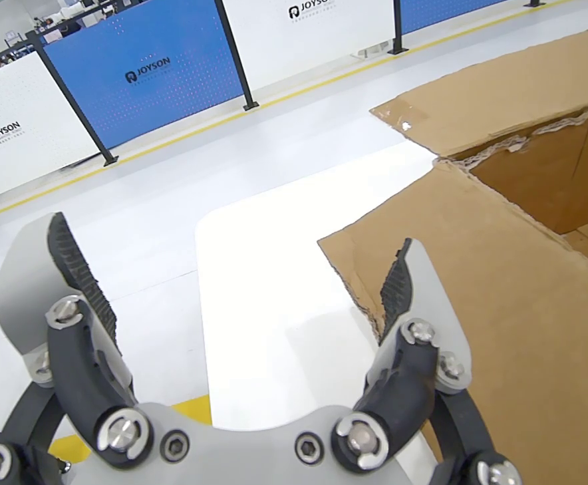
Find the distance between the surface at (263, 2) and the camera. (in meters) Digits only. 2.28
Tell me the distance from the viewpoint to the surface at (93, 56). (in meters) Digits only. 2.11
Give the depth of the surface at (345, 396) relative to the camera. (in meters) Digits only. 0.31
The surface at (93, 56) from the surface at (263, 2), distance? (in meters) Digits only. 1.37
